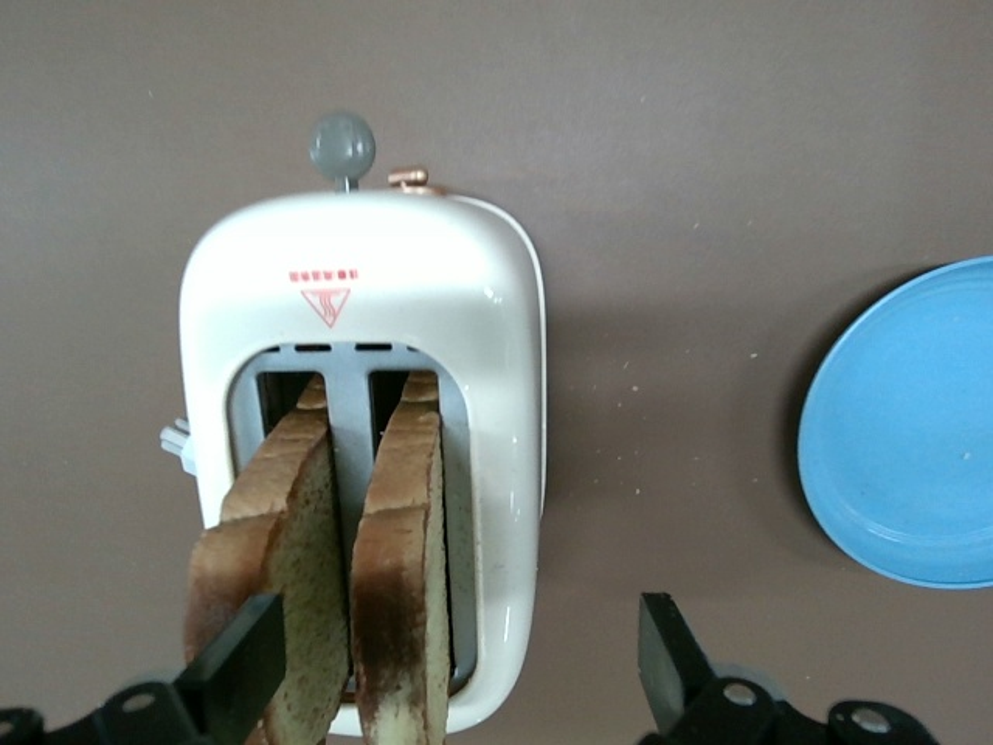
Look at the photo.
For the fingertips to be even with the blue plate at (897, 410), the arm must advance 19.4 centimeters.
In the gripper's forward direction, the gap from the tips to the toaster measures 4.5 centimeters.
The bread slice at (401, 655) is located 2.1 centimeters from the end effector's fingertips.
With respect to the gripper tips, the lateral displacement of the toaster is 3.7 centimeters to the left.
In the wrist camera view, aligning the jaws with the blue plate takes a move of 24.6 centimeters to the right and 2.7 centimeters up.
